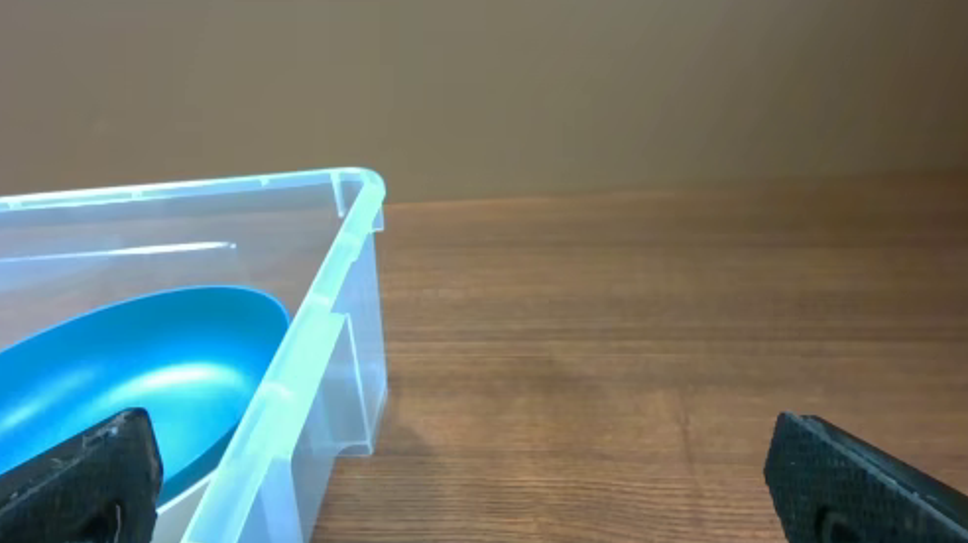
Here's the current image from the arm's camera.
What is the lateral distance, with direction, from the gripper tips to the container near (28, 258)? Roughly 285 mm to the left.
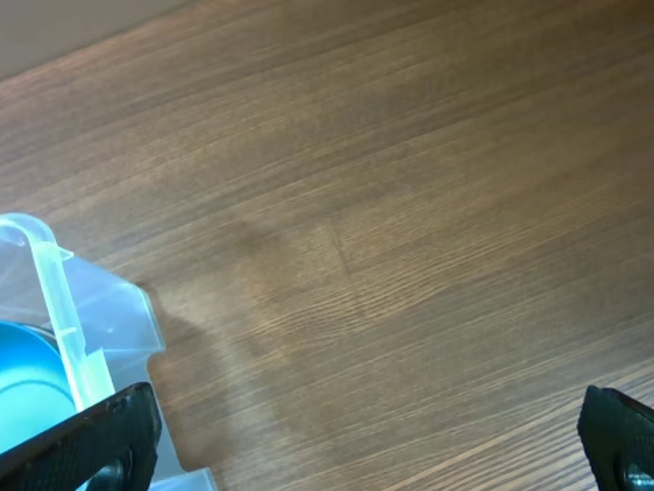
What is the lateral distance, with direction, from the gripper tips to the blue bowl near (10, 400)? Roughly 287 mm to the left.
